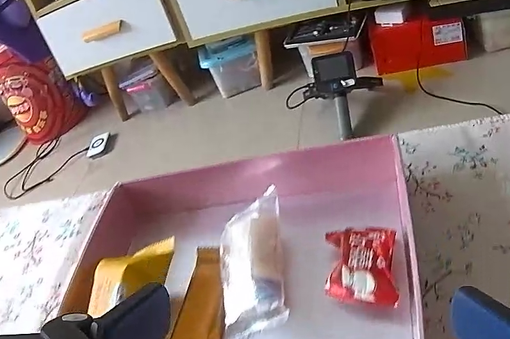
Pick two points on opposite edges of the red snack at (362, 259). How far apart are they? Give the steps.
Physical size ≈ 5.0 cm
Edges: (362, 303), (363, 228)
Size in the image = √((363 − 362)² + (303 − 228)²) = 75 px
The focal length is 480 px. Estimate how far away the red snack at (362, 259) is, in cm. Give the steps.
Depth = focal length × physical size / size in the image = 480 × 5.0 / 75 = 32.0 cm
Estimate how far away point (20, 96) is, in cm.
126.3
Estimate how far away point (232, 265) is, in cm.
33.0
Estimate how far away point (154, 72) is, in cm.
122.3
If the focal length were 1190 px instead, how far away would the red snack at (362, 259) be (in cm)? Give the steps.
Depth = focal length × physical size / size in the image = 1190 × 5.0 / 75 = 79.3 cm
